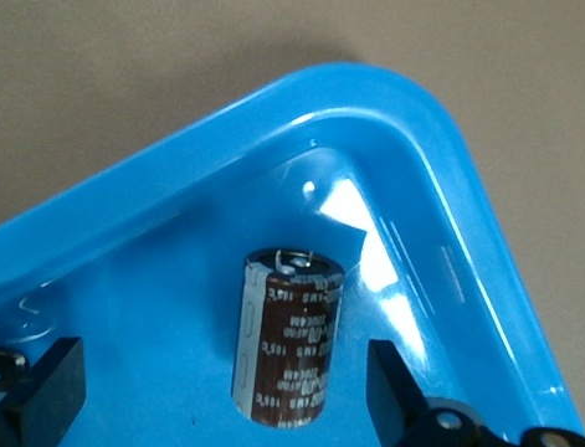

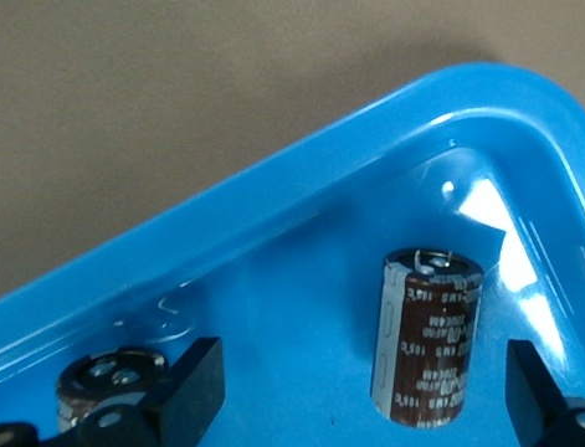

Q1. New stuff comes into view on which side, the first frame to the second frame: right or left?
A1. left

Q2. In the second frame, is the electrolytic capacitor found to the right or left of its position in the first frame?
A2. right

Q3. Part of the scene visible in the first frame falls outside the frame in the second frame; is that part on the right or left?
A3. right

